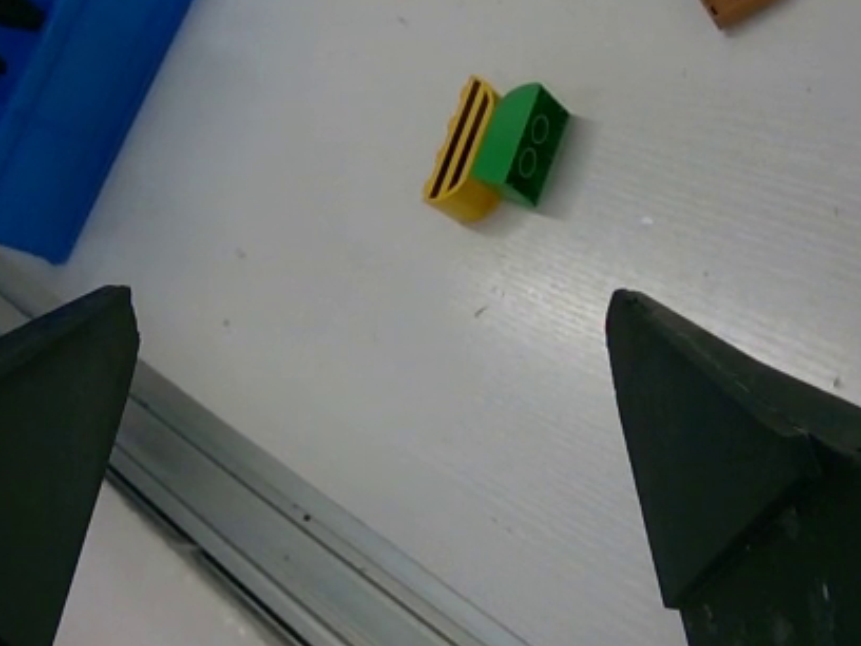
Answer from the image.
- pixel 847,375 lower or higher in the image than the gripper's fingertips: lower
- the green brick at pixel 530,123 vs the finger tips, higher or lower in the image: higher
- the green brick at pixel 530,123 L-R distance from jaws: 60 millimeters right
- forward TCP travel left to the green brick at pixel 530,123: 175 millimeters
